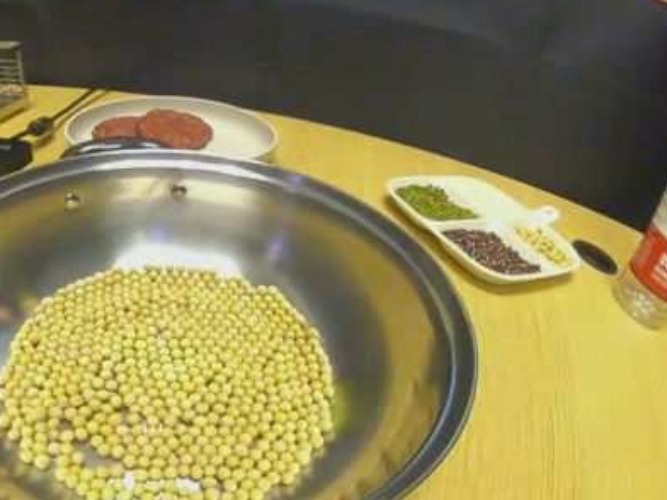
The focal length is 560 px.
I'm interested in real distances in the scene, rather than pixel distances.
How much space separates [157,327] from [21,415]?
0.303ft

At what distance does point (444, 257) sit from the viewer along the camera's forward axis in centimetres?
45.6

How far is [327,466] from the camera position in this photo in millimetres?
230

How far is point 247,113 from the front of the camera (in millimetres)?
590

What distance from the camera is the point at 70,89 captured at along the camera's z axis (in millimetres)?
681

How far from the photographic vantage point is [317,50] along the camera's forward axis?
666mm

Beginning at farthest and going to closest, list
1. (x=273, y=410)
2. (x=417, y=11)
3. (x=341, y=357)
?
(x=417, y=11)
(x=341, y=357)
(x=273, y=410)

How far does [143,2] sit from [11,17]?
0.666ft

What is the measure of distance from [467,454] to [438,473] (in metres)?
0.025

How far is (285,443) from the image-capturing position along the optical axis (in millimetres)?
240

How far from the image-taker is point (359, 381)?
0.272 meters

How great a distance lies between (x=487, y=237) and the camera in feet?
1.590

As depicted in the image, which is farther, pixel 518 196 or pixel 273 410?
pixel 518 196

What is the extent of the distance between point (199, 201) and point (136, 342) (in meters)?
0.113

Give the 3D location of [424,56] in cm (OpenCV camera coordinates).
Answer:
(14.0, -26.9, 65.2)

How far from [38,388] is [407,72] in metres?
0.604

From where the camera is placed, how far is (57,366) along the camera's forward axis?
235 mm

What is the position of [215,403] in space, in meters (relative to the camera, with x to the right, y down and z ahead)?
(-0.054, 0.083, 0.247)

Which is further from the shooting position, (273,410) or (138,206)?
(138,206)

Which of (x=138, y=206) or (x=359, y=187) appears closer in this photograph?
(x=138, y=206)

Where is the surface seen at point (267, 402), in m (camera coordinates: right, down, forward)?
(-0.030, 0.083, 0.257)

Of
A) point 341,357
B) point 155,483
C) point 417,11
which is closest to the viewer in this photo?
point 155,483

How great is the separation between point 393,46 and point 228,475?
0.602 meters
